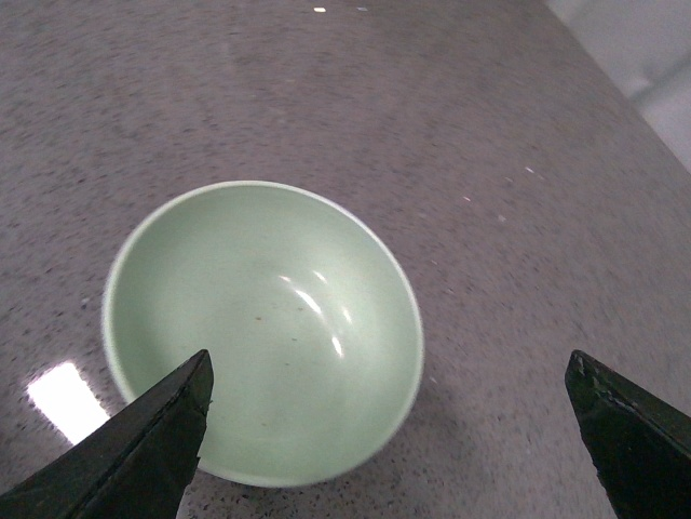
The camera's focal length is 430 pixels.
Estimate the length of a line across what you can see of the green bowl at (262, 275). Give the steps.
Actual span ≈ 13.7 cm
Edges: (146, 219), (386, 442)
Span in the image = √((386 − 146)² + (442 − 219)²) = 328 px
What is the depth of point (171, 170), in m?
0.261
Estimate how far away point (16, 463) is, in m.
0.191
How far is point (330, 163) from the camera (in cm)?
30.2
